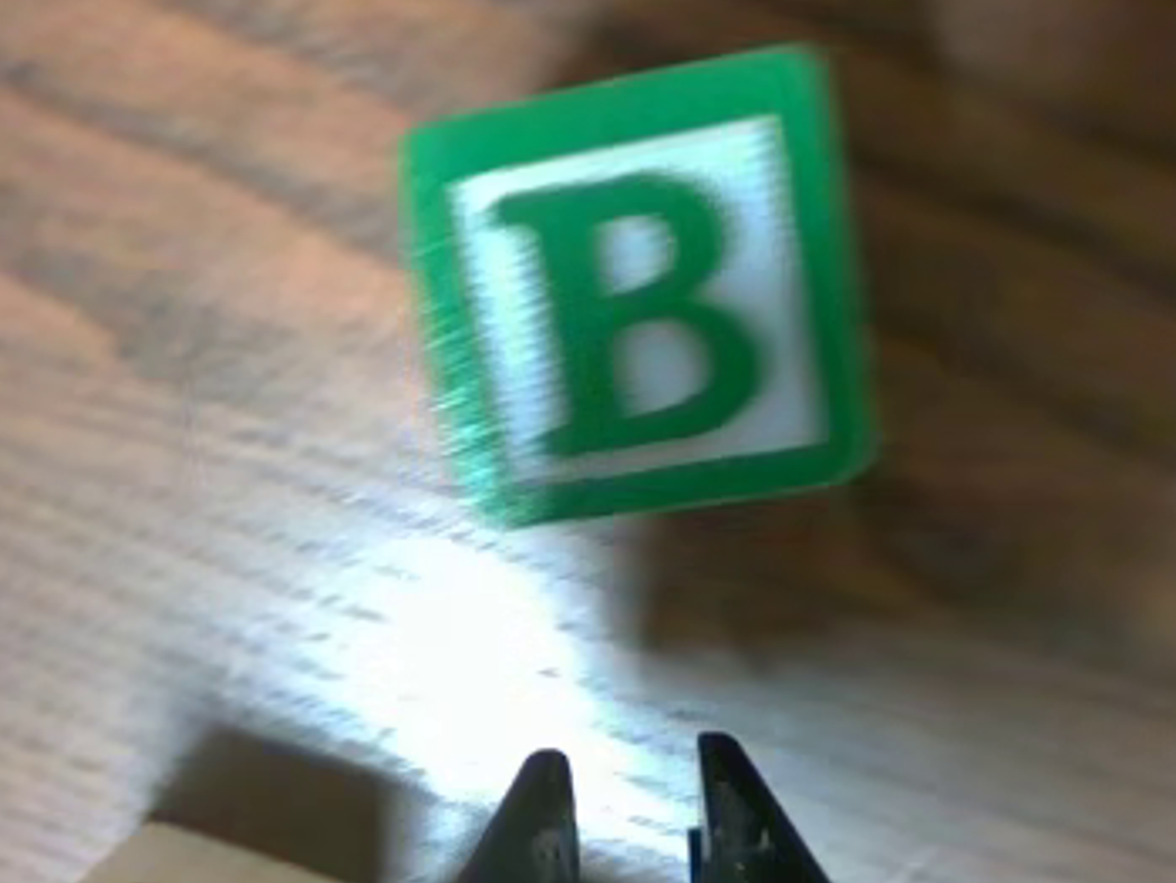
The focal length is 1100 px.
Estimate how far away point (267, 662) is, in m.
0.121
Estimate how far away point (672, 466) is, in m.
0.079
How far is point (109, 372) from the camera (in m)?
0.117
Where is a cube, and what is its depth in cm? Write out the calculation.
Location: (631, 237)
Endpoints: (427, 328), (850, 259)
Apparent size = sqrt((850 - 427)^2 + (328 - 259)^2) = 429 px
Actual size: about 3.0 cm
Distance = focal length * actual size / apparent size = 1100 * 3.0 / 429 = 7.7 cm
